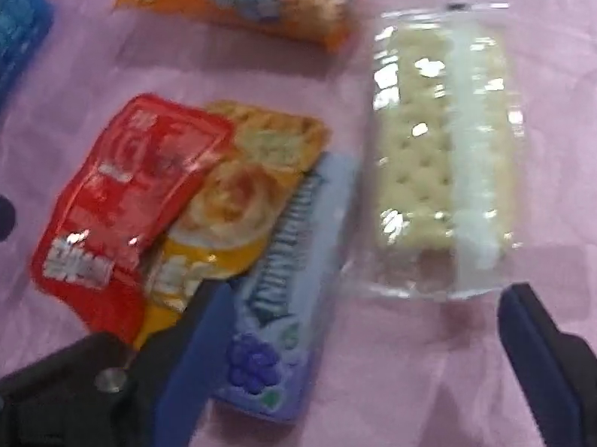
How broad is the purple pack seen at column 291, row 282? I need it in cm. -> 2.5 centimetres or so.
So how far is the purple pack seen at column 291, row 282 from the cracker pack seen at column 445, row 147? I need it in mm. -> It comes to 63 millimetres.
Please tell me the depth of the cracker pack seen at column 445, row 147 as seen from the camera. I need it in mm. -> I'd say 144 millimetres.
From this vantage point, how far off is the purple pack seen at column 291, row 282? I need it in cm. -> The depth is 12.7 centimetres.
